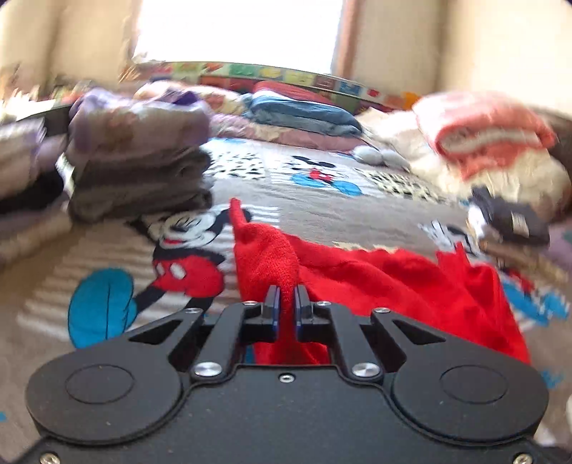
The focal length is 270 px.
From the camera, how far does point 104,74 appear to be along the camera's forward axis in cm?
124.3

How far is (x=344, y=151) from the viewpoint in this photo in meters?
1.193

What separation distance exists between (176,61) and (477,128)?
5.228 feet

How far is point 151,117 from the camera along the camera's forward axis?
0.302 meters

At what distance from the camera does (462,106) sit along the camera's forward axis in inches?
31.98

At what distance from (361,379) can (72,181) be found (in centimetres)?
45.3

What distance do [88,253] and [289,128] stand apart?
106.6 centimetres

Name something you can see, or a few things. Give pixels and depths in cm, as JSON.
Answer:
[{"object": "red sweater", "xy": [393, 282], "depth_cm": 29.5}, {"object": "bed", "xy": [322, 200], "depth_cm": 56.4}]

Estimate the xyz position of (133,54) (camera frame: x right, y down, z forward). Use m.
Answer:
(-0.895, -1.021, 1.102)

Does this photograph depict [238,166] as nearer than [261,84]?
Yes

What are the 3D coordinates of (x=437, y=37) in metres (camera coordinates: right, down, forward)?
(1.136, -1.465, 1.382)

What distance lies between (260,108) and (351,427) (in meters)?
1.245

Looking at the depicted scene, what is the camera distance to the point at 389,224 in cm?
50.9

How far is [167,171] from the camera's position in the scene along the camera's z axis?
392mm

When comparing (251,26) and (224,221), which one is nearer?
(224,221)

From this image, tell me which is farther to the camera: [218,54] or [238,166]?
[218,54]

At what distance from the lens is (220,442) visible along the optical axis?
1.47 inches

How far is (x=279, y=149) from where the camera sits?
1.010 m
